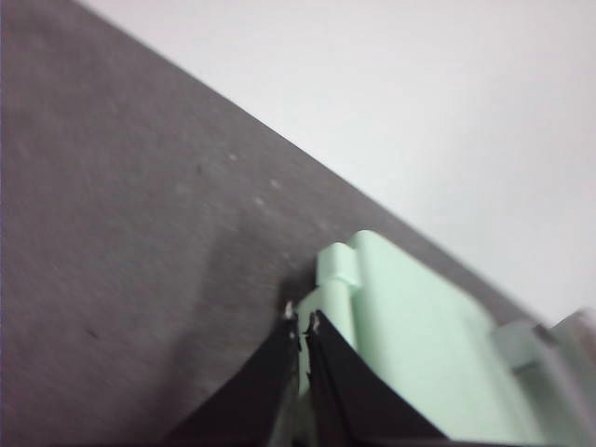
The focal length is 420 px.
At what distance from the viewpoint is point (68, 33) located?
48.6 centimetres

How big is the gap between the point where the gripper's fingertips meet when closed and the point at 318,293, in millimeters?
171

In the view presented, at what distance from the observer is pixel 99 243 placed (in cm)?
28.6

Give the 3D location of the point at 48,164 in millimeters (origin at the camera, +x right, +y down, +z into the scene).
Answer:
(-187, -44, 311)

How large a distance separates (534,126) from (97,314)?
721 mm

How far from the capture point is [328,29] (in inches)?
24.90

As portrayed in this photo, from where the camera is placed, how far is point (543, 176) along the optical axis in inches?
29.92

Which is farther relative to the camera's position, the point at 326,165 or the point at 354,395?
the point at 326,165

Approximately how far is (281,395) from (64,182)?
0.934 ft

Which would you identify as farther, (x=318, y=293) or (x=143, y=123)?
(x=143, y=123)

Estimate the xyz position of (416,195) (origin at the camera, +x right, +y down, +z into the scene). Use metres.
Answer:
(0.205, -0.053, 0.776)

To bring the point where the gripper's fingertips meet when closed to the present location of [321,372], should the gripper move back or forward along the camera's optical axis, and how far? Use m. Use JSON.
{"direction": "back", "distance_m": 0.030}

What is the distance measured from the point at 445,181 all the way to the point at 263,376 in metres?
0.734

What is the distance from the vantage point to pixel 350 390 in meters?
0.079

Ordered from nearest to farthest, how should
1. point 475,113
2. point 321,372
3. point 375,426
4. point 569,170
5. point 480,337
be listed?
1. point 375,426
2. point 321,372
3. point 480,337
4. point 475,113
5. point 569,170

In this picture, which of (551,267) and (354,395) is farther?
(551,267)

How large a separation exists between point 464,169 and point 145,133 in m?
0.547

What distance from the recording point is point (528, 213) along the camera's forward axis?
2.618 ft

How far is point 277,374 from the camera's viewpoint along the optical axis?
8.5 centimetres

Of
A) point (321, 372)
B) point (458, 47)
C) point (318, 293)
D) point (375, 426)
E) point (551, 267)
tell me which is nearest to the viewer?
point (375, 426)

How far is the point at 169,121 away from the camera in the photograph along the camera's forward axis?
48.4cm

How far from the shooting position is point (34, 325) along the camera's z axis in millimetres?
220

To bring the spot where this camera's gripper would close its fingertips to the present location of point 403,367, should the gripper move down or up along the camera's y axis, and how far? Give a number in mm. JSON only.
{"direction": "down", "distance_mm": 51}

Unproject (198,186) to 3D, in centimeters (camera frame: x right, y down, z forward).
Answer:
(-10.5, -3.7, 42.0)

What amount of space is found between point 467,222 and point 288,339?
2.538 ft

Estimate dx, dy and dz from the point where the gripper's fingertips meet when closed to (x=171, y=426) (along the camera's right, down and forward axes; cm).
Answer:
(-7.2, 7.9, 10.4)

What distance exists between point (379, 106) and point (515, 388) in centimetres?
49.4
